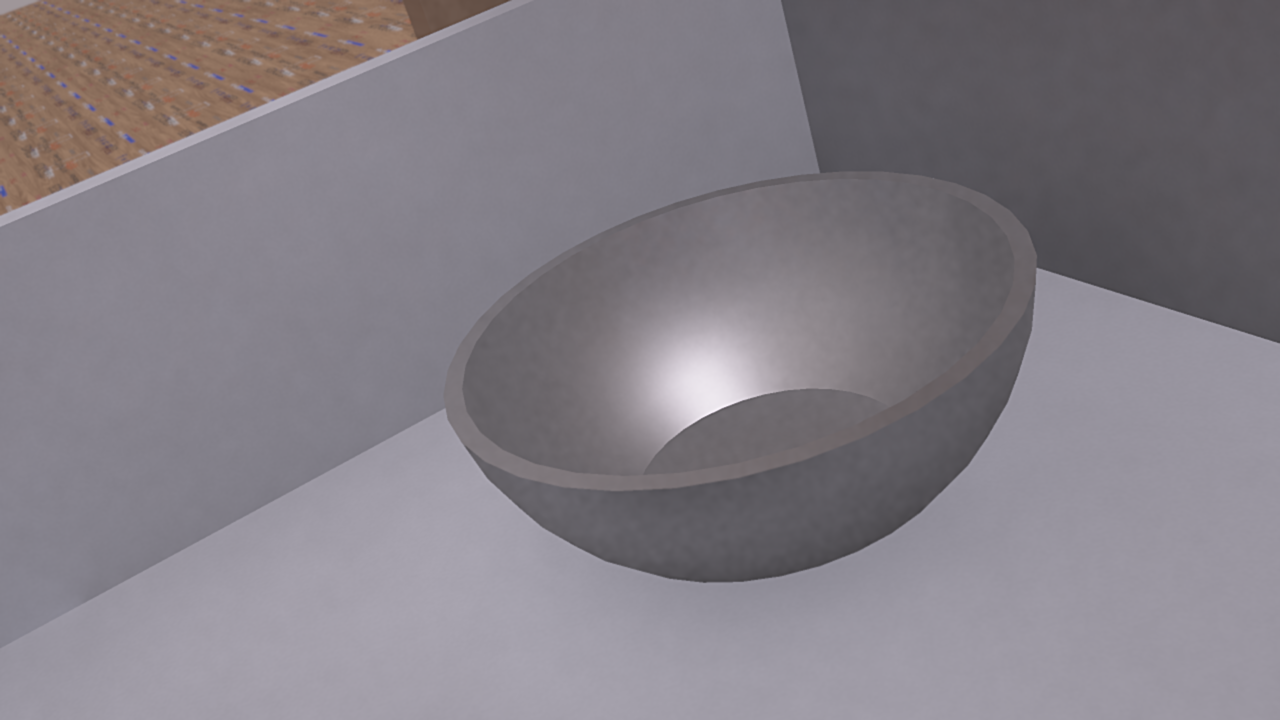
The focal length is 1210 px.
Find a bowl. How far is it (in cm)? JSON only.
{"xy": [751, 372], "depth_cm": 22.0}
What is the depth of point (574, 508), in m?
0.156
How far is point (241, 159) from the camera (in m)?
0.221
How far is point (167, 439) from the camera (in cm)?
23.0
